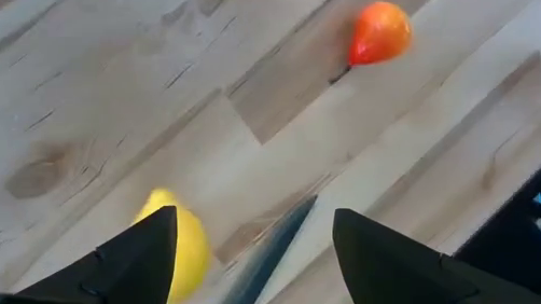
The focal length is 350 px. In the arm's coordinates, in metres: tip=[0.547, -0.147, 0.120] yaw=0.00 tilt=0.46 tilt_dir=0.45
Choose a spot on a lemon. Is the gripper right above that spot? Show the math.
Lemon: pixel (199, 258)
Where the gripper would land: (172, 175)
Offset right in the image ≈ 0.013 m
Offset up in the image ≈ -0.049 m
Image right, in the arm's axes = (cos(yaw), sin(yaw)) = (cos(0.00), sin(0.00)) = (1.000, 0.000)
Image up, in the arm's axes = (-sin(yaw), cos(yaw)) = (0.000, 1.000)
Move = offset right * image right + offset up * image up = 0.013 * (1.000, 0.000) + (-0.049) * (0.000, 1.000) = (0.013, -0.049) m
New position = tip + move = (0.547, -0.147) + (0.013, -0.049) = (0.560, -0.196) m
Length of the move = sqrt(0.013^2 + (-0.049)^2) = 0.051 m
Lined up (within 0.02 m)? 0.051 >= 0.02, so no
